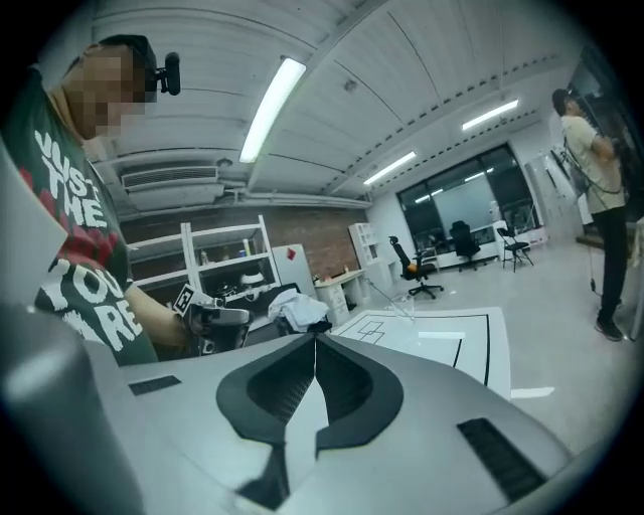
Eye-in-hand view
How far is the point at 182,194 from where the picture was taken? That's 65 inches.
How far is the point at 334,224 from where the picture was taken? That's 157 inches.
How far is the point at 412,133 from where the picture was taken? That's 75 inches.
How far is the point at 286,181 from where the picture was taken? That's 116 inches.
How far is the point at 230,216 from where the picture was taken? That's 97 inches.
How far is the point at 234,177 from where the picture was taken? That's 89 inches.
